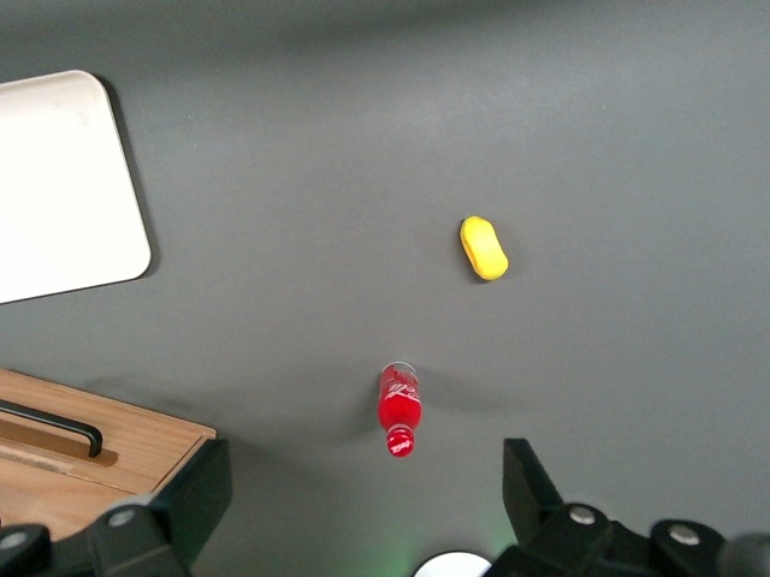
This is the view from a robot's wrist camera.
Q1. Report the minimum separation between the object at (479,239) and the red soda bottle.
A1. 16 centimeters

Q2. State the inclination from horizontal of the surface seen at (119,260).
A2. 1 deg

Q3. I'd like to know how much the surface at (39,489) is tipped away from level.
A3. 37 deg

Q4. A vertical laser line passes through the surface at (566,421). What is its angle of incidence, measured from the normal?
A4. 0 deg

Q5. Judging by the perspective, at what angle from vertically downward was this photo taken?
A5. 10 deg

